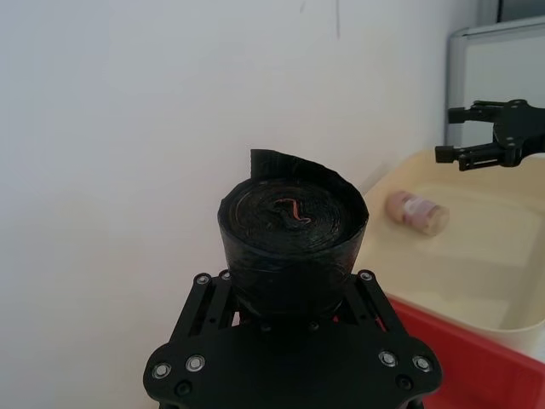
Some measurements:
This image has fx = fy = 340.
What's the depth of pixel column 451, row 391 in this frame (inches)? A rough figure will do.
It's roughly 13in from the lens.
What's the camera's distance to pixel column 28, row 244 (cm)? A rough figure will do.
It's 22cm away.
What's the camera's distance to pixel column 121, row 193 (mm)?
I'd estimate 257mm.
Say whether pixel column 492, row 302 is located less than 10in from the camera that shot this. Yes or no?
No.
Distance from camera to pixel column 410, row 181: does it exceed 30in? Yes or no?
No.
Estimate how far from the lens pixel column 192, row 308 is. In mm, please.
136mm from the camera.
